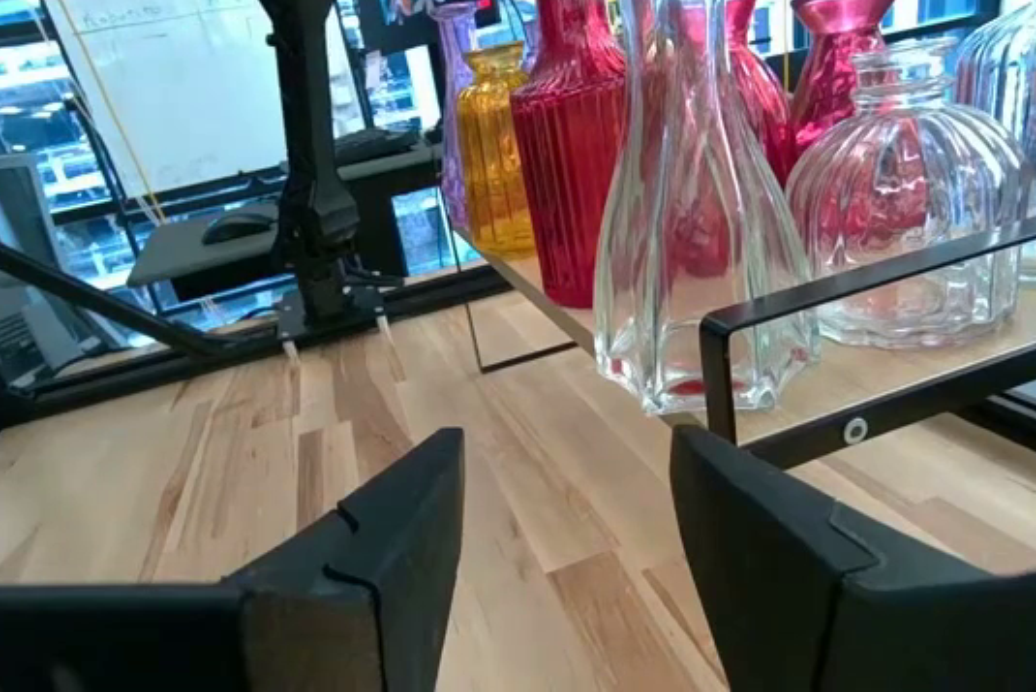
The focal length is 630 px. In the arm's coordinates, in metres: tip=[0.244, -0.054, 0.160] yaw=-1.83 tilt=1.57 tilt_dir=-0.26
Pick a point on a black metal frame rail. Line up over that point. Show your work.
Black metal frame rail: at (957, 390)
Spot straight below the gripper: below the image
Offset right in the image ≈ 0.105 m
Offset up in the image ≈ 0.058 m
Image right, in the arm's axes = (cos(yaw), sin(yaw)) = (cos(-1.83), sin(-1.83)) = (-0.256, -0.967)
Image up, in the arm's axes = (-sin(yaw), cos(yaw)) = (0.967, -0.256)
Move = offset right × image right + offset up × image up = 0.105 × (-0.256, -0.967) + 0.058 × (0.967, -0.256) = (0.029, -0.116) m
Goal = tip + move = (0.244, -0.054) + (0.029, -0.116) = (0.273, -0.170) m
Length of the move = √(0.029² + (-0.116)²) = 0.120 m
Lined up before the move (within 0.02 m)? 0.120 ≥ 0.02, so no
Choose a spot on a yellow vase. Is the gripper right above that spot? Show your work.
Yellow vase: at (502, 233)
Spot straight below the gripper: below the image
Offset right in the image ≈ -0.017 m
Offset up in the image ≈ 0.271 m
Image right, in the arm's axes = (cos(yaw), sin(yaw)) = (cos(-1.83), sin(-1.83)) = (-0.256, -0.967)
Image up, in the arm's axes = (-sin(yaw), cos(yaw)) = (0.967, -0.256)
Move = offset right × image right + offset up × image up = -0.017 × (-0.256, -0.967) + 0.271 × (0.967, -0.256) = (0.266, -0.053) m
Goal = tip + move = (0.244, -0.054) + (0.266, -0.053) = (0.510, -0.107) m
Length of the move = √(0.266² + (-0.053)²) = 0.271 m
Lined up (within 0.02 m)? 0.271 ≥ 0.02, so no
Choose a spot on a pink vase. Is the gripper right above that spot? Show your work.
Pink vase: at (841, 33)
Spot straight below the gripper: below the image
Offset right in the image ≈ 0.137 m
Offset up in the image ≈ 0.188 m
Image right, in the arm's axes = (cos(yaw), sin(yaw)) = (cos(-1.83), sin(-1.83)) = (-0.256, -0.967)
Image up, in the arm's axes = (-sin(yaw), cos(yaw)) = (0.967, -0.256)
Move = offset right × image right + offset up × image up = 0.137 × (-0.256, -0.967) + 0.188 × (0.967, -0.256) = (0.147, -0.181) m
Goal = tip + move = (0.244, -0.054) + (0.147, -0.181) = (0.391, -0.235) m
Length of the move = √(0.147² + (-0.181)²) = 0.233 m
Lined up (within 0.02 m)? 0.233 ≥ 0.02, so no
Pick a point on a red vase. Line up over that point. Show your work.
Red vase: at (570, 97)
Spot straight below the gripper: below the image
Offset right in the image ≈ 0.022 m
Offset up in the image ≈ 0.156 m
Image right, in the arm's axes = (cos(yaw), sin(yaw)) = (cos(-1.83), sin(-1.83)) = (-0.256, -0.967)
Image up, in the arm's axes = (-sin(yaw), cos(yaw)) = (0.967, -0.256)
Move = offset right × image right + offset up × image up = 0.022 × (-0.256, -0.967) + 0.156 × (0.967, -0.256) = (0.145, -0.061) m
Goal = tip + move = (0.244, -0.054) + (0.145, -0.061) = (0.389, -0.115) m
Length of the move = √(0.145² + (-0.061)²) = 0.157 m
Lined up before the move (within 0.02 m)? 0.157 ≥ 0.02, so no
